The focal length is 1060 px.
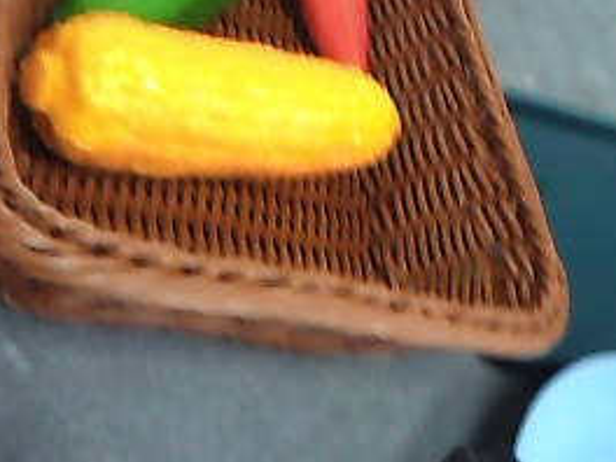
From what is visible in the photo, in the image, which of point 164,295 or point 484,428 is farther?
point 484,428

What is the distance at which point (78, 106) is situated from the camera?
0.32 m

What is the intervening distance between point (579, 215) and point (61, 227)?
30.4cm

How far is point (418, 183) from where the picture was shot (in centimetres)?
40.3

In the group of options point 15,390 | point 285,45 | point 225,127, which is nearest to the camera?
point 15,390

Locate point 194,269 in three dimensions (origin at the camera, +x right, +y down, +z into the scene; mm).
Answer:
(-28, 10, 276)

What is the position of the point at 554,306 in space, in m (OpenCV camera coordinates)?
(0.080, 0.025, 0.339)

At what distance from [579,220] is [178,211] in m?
0.22

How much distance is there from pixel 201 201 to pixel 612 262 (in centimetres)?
22.0

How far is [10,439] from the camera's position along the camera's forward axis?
30.0 centimetres

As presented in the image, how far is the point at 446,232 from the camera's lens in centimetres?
38.5

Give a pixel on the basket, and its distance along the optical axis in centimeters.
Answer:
[257,292], 28.4 centimeters

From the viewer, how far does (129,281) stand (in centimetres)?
26.8

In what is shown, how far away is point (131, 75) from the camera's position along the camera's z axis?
0.32 meters

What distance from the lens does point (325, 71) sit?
0.37m

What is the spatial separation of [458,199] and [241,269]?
0.13 meters

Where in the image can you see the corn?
[211, 106]

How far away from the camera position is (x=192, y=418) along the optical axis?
13.01 inches
